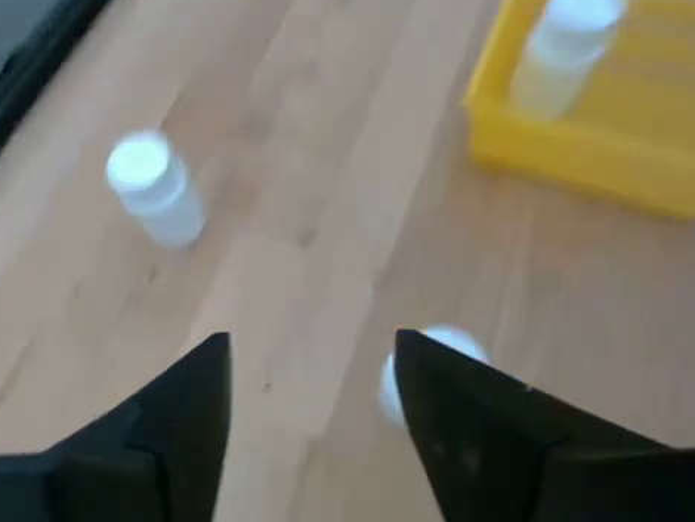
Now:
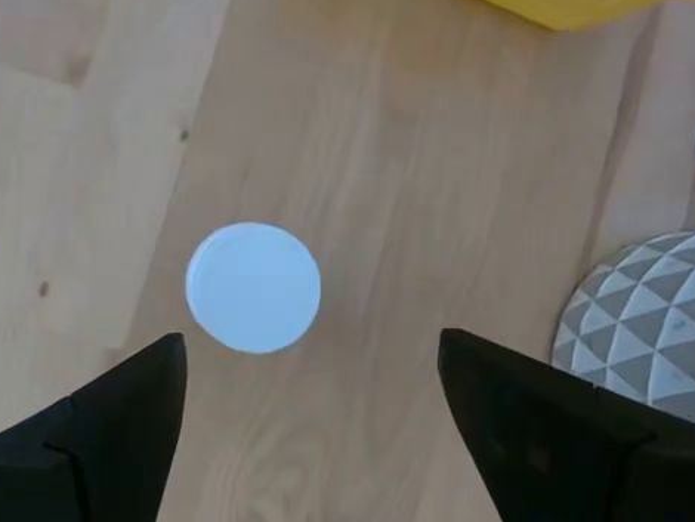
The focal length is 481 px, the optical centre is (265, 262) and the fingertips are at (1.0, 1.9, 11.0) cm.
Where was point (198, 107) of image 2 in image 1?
[388, 263]
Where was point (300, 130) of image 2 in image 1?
[463, 284]
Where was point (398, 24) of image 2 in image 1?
[540, 215]
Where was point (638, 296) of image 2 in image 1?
out of view
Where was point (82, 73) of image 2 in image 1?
[308, 241]
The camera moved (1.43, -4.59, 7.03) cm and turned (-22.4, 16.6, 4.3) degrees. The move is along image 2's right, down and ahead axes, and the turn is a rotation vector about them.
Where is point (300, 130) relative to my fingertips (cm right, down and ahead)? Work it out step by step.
Same point in image 1: (463, 284)
Lens distortion: small
Without the rotation = (463, 284) rotated by (22.4, -16.6, -4.3) degrees = (313, 83)
Disparity in y = 83 - 130 = -47 px
Pixels from centre = 83 - 262 = -179 px
Depth = (focal length * move down - pixels from centre * move ahead) / disparity = (481 * (-4.59) - (-179) * 7.03) / (-47) = (-2207.79 - (-1258.37)) / (-47) = -949.42 / (-47) = 20.2 cm
Right of the camera = (x - centre x) * depth / focal length = (300 - 265) * 20.2 / 481 = 1.5 cm
Down from the camera = (y - centre y) * depth / focal length = (130 - 262) * 20.2 / 481 = -5.5 cm
Offset = (right, down, depth) - fingertips = (1.5, -5.5, 20.2) - (1.0, 1.9, 11.0) = (0.5, -7.4, 9.2) cm
If I closed now, would that point be between the fingertips? no
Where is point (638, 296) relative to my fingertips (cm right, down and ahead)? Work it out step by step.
Same point in image 1: out of view, so can't triangulate
Depth by eye ≈ 17.4 cm
Right of the camera ≈ 13.7 cm
Down from the camera ≈ 1.3 cm
Offset = (right, down, depth) - fingertips = (13.7, 1.3, 17.4) - (1.0, 1.9, 11.0) = (12.7, -0.6, 6.4) cm
If I closed now, would that point be between the fingertips? no
